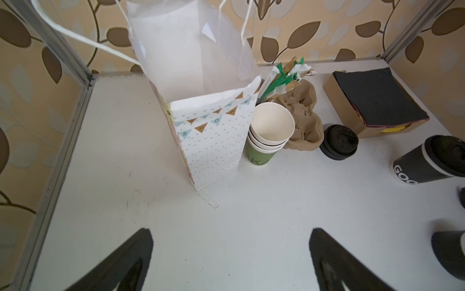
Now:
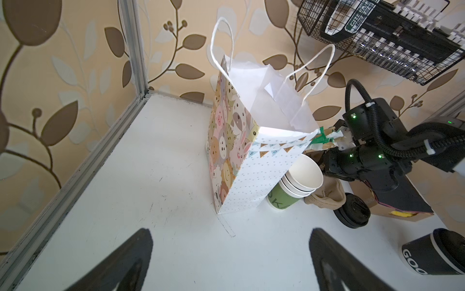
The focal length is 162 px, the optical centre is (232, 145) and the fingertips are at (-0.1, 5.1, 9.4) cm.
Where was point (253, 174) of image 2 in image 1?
[207, 149]
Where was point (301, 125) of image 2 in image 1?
[248, 72]
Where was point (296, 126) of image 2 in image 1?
[243, 75]
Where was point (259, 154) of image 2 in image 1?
[196, 131]
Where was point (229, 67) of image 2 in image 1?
[138, 21]
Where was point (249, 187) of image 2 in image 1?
[212, 161]
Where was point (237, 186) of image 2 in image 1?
[197, 165]
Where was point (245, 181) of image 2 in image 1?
[203, 158]
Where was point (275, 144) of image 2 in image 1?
[208, 114]
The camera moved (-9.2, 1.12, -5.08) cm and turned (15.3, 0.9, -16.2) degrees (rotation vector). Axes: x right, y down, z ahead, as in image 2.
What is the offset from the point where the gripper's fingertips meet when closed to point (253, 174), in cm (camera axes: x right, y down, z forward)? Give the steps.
Same point in image 1: (207, 149)
Lens distortion: small
Without the rotation = (207, 149) rotated by (-15.3, -0.9, 16.2) degrees = (197, 185)
Disparity in x = 197 − 253 = -56 px
Pixels from centre = 197 − 232 = -35 px
Depth = (focal length × move right − pixels from centre × move ahead) / disparity = (162 × (-9.2) − (-35) × (-5.08)) / (-56) = (-1490.4 − 177.8) / (-56) = -1668.2 / (-56) = 29.8 cm
Right of the camera ≈ 3.9 cm
Down from the camera ≈ 4.9 cm
Offset = (right, down, depth) − fingertips = (3.9, 4.9, 29.8) − (-0.1, 5.1, 9.4) = (4.0, -0.2, 20.4) cm
Between the fingers? no
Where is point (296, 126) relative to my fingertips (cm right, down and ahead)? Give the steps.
Same point in image 1: (243, 75)
Lens distortion: small
Without the rotation = (243, 75) rotated by (-15.3, -0.9, 16.2) degrees = (252, 127)
Disparity in x = 252 − 296 = -44 px
Pixels from centre = 252 − 232 = 20 px
Depth = (focal length × move right − pixels from centre × move ahead) / disparity = (162 × (-9.2) − 20 × (-5.08)) / (-44) = (-1490.4 − (-101.6)) / (-44) = -1388.8 / (-44) = 31.6 cm
Right of the camera ≈ 12.5 cm
Down from the camera ≈ -3.5 cm
Offset = (right, down, depth) − fingertips = (12.5, -3.5, 31.6) − (-0.1, 5.1, 9.4) = (12.6, -8.6, 22.2) cm
Between the fingers? no
